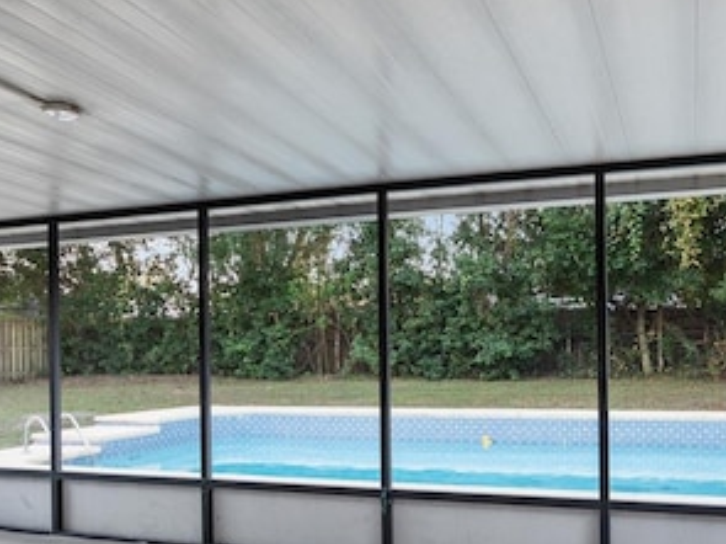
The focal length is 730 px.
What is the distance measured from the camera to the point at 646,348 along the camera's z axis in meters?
8.64

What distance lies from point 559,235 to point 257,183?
18.8 ft

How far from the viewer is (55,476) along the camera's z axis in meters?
5.62

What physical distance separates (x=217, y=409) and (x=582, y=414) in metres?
4.86

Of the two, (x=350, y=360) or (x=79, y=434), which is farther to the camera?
(x=350, y=360)

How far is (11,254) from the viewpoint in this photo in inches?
258

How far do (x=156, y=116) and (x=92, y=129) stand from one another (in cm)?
42

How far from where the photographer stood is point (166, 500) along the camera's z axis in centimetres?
524

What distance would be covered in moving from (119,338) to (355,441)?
345 centimetres

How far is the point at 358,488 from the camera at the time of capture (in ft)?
15.3

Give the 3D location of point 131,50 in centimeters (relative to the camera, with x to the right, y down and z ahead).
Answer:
(-79, -76, 276)

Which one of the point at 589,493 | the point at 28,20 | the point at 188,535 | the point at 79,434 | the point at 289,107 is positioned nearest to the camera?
the point at 28,20

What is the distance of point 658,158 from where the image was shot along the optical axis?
162 inches

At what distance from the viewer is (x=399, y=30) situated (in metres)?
2.54

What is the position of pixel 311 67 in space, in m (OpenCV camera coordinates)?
(-0.18, -0.75, 2.87)

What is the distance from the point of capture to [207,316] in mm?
5333

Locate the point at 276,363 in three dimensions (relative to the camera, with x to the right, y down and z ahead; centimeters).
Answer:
(-115, 129, 1021)

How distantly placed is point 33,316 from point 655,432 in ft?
22.0

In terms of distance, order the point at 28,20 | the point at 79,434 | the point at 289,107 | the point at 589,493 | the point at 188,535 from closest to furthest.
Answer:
1. the point at 28,20
2. the point at 289,107
3. the point at 589,493
4. the point at 188,535
5. the point at 79,434

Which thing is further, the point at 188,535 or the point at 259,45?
the point at 188,535

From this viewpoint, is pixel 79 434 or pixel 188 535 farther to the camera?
pixel 79 434

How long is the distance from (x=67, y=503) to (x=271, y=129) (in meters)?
3.59

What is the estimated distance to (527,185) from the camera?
14.8 feet
